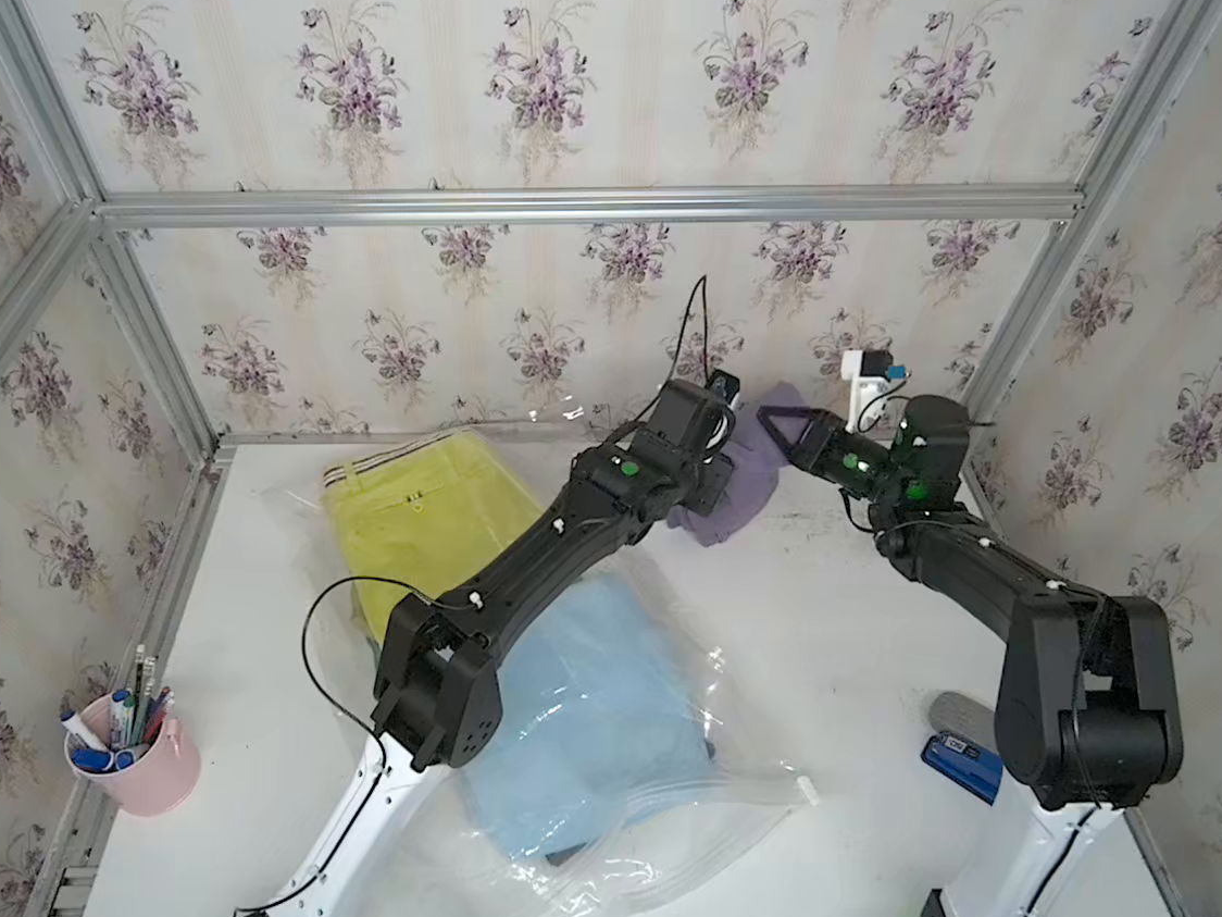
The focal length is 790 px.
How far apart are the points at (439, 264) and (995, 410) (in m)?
0.851
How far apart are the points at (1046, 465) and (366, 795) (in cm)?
96.9
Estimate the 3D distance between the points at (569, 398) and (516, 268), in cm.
22.3
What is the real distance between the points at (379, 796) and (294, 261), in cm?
71.9
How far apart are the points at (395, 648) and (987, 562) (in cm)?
47.4
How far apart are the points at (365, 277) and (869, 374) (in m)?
0.651
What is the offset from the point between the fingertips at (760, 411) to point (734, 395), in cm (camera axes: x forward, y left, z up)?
-6.6, 4.4, 0.9
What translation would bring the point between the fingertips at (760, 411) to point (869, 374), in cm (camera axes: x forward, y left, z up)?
-6.9, -9.8, 3.0
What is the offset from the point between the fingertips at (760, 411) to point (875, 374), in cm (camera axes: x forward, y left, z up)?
-7.5, -10.2, 2.9
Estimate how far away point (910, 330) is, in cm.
113.8
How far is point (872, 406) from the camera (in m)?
0.809
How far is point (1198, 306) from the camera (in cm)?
84.0
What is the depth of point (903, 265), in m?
1.067
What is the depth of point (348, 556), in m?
1.007
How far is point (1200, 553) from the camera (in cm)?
84.8
